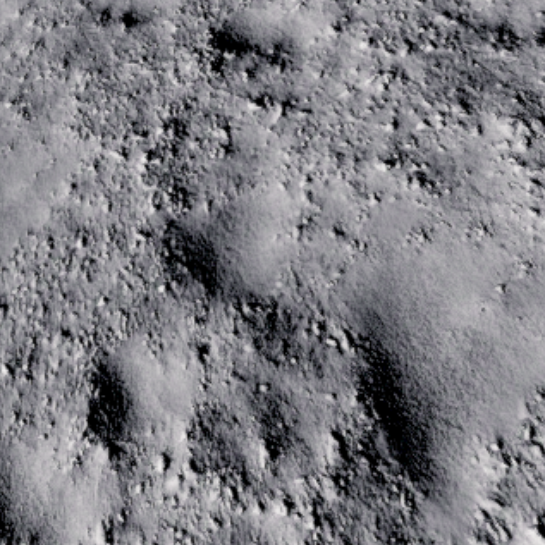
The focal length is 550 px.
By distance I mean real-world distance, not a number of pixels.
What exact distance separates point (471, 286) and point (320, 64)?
2.28 m

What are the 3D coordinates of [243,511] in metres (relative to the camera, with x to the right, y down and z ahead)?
(-0.16, 1.35, 3.31)

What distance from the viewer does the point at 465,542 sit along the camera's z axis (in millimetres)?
2882

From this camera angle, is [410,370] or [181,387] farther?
[181,387]

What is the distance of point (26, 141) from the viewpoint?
5339 mm

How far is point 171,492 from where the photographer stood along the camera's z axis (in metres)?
3.50

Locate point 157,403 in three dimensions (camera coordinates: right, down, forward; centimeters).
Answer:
(-76, 84, 377)

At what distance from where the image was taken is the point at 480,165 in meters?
3.62

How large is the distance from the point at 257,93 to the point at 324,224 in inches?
57.7

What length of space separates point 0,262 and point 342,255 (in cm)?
301

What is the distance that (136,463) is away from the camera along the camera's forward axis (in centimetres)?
365

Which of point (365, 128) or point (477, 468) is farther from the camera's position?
point (365, 128)

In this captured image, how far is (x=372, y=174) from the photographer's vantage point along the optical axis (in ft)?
12.7

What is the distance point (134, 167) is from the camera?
4699 millimetres

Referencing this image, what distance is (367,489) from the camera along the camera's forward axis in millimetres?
3130

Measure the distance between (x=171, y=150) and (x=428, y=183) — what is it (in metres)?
2.20

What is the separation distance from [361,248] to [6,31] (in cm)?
529

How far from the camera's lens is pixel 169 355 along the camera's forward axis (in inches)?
153

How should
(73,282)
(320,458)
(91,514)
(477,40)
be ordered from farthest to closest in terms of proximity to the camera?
(73,282) > (477,40) > (91,514) > (320,458)

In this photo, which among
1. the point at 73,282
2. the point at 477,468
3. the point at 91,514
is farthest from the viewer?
the point at 73,282

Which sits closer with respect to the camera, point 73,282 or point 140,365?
point 140,365

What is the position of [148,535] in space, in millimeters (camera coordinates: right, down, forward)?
(-730, 1535, 3453)

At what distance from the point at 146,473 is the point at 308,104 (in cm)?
292
